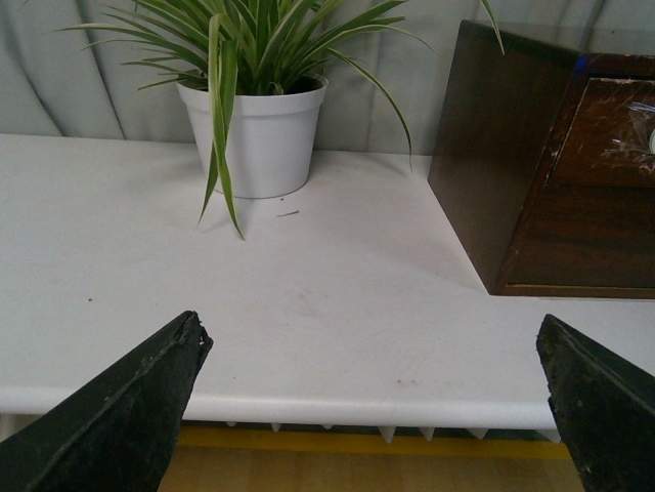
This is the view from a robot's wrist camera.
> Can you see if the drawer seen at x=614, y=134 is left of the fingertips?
no
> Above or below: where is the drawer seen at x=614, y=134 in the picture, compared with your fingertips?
above
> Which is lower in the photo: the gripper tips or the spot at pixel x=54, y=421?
the spot at pixel x=54, y=421
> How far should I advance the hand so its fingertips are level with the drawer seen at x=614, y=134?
about 22.9 cm
